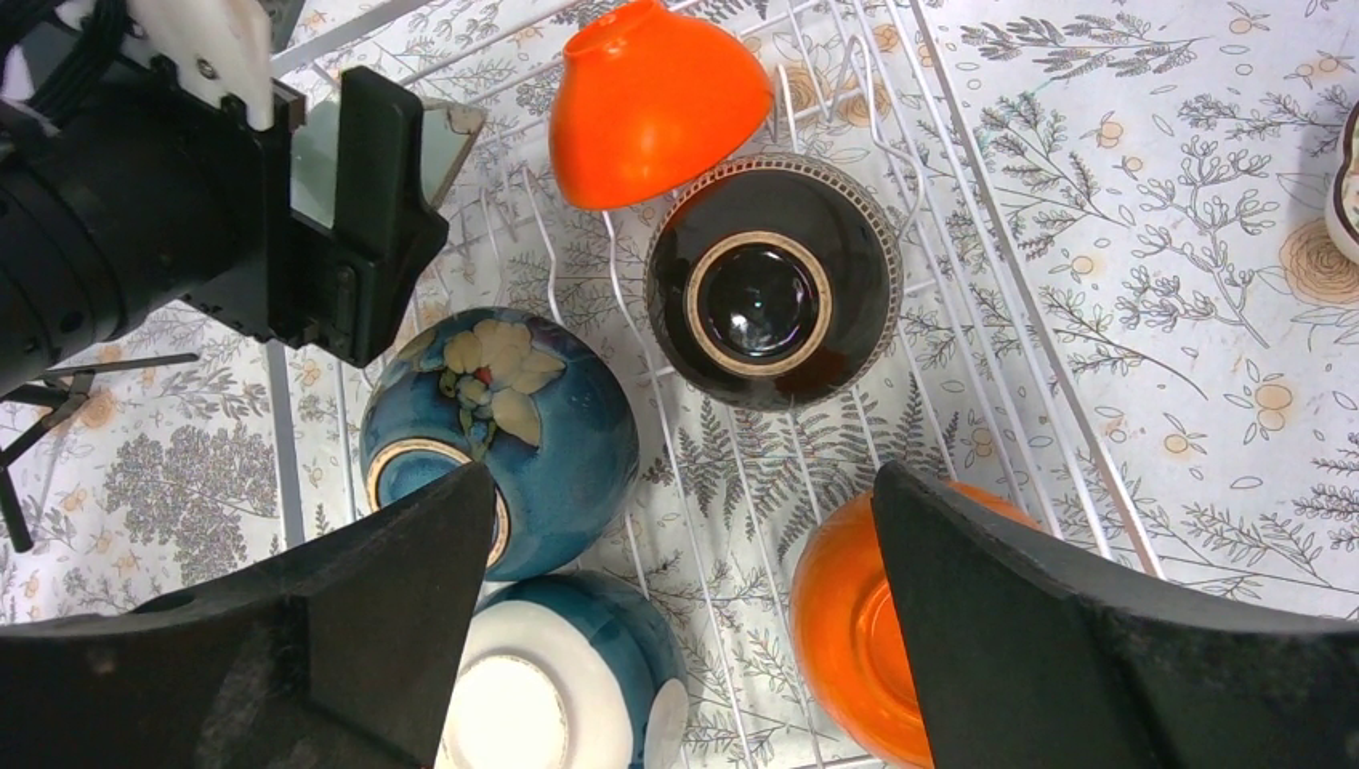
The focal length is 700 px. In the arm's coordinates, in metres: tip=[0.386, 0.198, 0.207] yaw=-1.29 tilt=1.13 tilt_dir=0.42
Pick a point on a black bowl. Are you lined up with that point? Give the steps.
Black bowl: at (776, 260)
Where the gripper would land if it went straight down: (809, 519)
Error right in the picture ≈ 0.007 m, ignoring height (the point only appears left of the landing spot because of the viewpoint)
Error up in the picture ≈ 0.085 m
Picture right, in the arm's axes = (cos(yaw), sin(yaw)) = (cos(-1.29), sin(-1.29)) = (0.277, -0.961)
Picture up, in the arm's axes = (-sin(yaw), cos(yaw)) = (0.961, 0.277)
Move = error right × picture right + error up × picture up = 0.007 × (0.277, -0.961) + 0.085 × (0.961, 0.277) = (0.084, 0.017) m
Target = tip + move = (0.386, 0.198) + (0.084, 0.017) = (0.470, 0.215) m
Distance to move = √(0.084² + 0.017²) = 0.086 m
Lined up (within 0.02 m)? 0.086 ≥ 0.02, so no
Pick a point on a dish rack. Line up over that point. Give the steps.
Dish rack: at (1050, 455)
Where the gripper would land if it went straight down: (809, 519)
Error right in the picture ≈ 0.109 m
Error up in the picture ≈ 0.026 m
Picture right, in the arm's axes = (cos(yaw), sin(yaw)) = (cos(-1.29), sin(-1.29)) = (0.277, -0.961)
Picture up, in the arm's axes = (-sin(yaw), cos(yaw)) = (0.961, 0.277)
Move = error right × picture right + error up × picture up = 0.109 × (0.277, -0.961) + 0.026 × (0.961, 0.277) = (0.055, -0.098) m
Target = tip + move = (0.386, 0.198) + (0.055, -0.098) = (0.441, 0.100) m
Distance to move = √(0.055² + (-0.098)²) = 0.112 m
Lined up before moving (within 0.02 m)? 0.112 ≥ 0.02, so no
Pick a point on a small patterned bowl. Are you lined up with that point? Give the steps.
Small patterned bowl: at (497, 393)
Where the gripper would land if it went straight down: (809, 519)
Error right in the picture ≈ -0.098 m
Error up in the picture ≈ 0.043 m
Picture right, in the arm's axes = (cos(yaw), sin(yaw)) = (cos(-1.29), sin(-1.29)) = (0.277, -0.961)
Picture up, in the arm's axes = (-sin(yaw), cos(yaw)) = (0.961, 0.277)
Move = error right × picture right + error up × picture up = -0.098 × (0.277, -0.961) + 0.043 × (0.961, 0.277) = (0.014, 0.106) m
Target = tip + move = (0.386, 0.198) + (0.014, 0.106) = (0.400, 0.304) m
Distance to move = √(0.014² + 0.106²) = 0.107 m
Lined up (within 0.02 m)? 0.107 ≥ 0.02, so no
